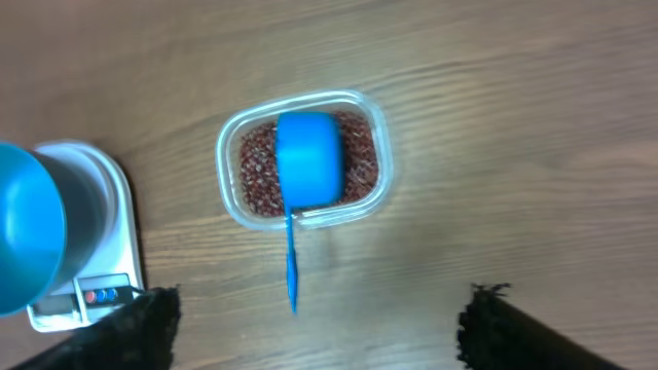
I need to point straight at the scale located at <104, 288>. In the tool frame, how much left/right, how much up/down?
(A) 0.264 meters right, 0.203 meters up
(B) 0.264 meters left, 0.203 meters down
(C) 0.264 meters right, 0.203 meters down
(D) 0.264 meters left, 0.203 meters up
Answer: (B)
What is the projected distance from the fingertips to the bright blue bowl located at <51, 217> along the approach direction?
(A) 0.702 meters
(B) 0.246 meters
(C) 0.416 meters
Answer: (B)
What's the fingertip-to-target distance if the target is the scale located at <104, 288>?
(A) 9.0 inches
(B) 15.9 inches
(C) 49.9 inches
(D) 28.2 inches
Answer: (B)
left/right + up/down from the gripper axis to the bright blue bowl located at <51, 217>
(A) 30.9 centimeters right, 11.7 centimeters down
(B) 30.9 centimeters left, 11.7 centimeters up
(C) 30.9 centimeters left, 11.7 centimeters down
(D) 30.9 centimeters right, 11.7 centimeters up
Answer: (C)
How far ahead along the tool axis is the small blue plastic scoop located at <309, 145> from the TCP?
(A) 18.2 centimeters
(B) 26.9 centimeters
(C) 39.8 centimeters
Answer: (A)
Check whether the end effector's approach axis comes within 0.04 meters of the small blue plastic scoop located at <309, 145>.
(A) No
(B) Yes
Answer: (B)
